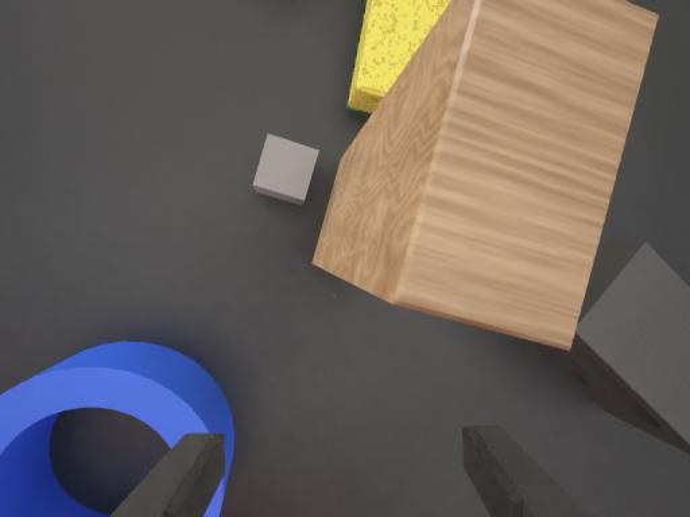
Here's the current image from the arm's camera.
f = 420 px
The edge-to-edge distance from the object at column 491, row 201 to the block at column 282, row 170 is 1.3 centimeters.
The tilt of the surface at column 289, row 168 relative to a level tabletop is 0 degrees.
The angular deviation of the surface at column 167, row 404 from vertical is 90 degrees.
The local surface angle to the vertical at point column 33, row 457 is 0 degrees.
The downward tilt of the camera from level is 81 degrees.
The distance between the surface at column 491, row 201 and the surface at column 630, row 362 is 17.2 centimeters.
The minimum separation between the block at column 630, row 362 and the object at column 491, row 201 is 8.2 centimeters.
